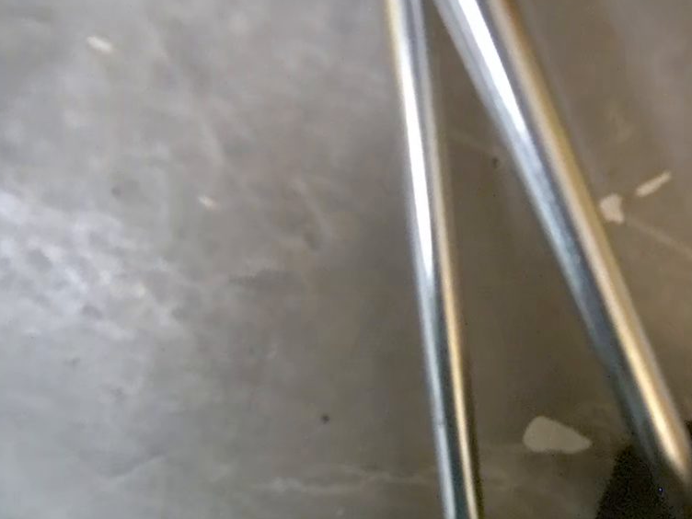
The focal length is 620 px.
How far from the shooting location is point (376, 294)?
0.236 ft

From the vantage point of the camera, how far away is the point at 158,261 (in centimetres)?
7.1

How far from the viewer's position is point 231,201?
0.068 meters

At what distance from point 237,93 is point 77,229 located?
0.070 ft

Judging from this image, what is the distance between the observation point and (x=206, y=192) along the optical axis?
2.67 inches

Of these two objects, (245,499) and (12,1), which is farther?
(245,499)

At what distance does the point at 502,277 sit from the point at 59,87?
4.8 cm

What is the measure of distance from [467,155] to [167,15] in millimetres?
31

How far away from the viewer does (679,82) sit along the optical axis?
62 mm

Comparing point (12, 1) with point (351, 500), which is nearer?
point (12, 1)

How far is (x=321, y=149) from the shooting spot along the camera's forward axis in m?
0.066

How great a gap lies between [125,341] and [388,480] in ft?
0.119

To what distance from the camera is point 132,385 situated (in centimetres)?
7.6

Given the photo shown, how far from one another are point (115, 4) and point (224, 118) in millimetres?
13

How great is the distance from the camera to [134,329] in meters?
0.074

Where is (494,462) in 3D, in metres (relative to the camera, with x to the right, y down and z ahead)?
(0.020, 0.026, 0.080)

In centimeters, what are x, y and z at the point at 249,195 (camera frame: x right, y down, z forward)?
(-0.9, -0.6, 6.8)

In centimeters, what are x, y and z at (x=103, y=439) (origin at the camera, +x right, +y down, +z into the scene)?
(-2.8, 2.0, 7.9)

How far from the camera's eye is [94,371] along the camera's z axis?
2.98 inches
